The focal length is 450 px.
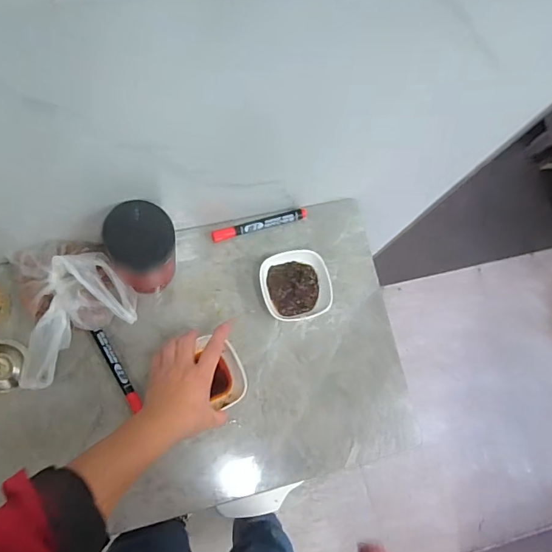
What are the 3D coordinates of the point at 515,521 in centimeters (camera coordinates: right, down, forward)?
(80.4, 84.1, 144.7)

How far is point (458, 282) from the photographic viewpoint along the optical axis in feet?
5.366

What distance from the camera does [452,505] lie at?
4.544 feet

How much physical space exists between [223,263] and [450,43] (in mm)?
390

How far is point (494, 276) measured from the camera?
167.7 cm

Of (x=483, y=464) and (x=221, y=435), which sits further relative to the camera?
(x=483, y=464)

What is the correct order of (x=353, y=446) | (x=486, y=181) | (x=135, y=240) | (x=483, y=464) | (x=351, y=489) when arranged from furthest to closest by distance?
(x=486, y=181) > (x=483, y=464) > (x=351, y=489) > (x=353, y=446) > (x=135, y=240)

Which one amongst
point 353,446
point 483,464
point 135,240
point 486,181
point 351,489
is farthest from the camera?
point 486,181

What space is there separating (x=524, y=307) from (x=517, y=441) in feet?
1.551

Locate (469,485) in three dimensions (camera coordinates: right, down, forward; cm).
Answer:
(63.1, 70.1, 142.4)

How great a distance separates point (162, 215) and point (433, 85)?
0.398m

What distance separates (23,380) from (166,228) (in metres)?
0.277

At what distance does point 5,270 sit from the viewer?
2.010 feet

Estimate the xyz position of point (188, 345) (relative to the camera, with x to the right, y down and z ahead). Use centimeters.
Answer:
(-11.0, 9.2, 54.9)

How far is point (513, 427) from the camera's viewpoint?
60.99 inches

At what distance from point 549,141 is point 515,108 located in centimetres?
116.6

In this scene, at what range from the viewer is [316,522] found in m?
1.274

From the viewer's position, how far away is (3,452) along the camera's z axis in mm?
533

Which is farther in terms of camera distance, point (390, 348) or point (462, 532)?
point (462, 532)

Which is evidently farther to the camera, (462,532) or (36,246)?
(462,532)

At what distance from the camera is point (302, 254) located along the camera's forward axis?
676 millimetres

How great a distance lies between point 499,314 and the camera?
1.653 meters

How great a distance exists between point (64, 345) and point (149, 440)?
20.6 cm
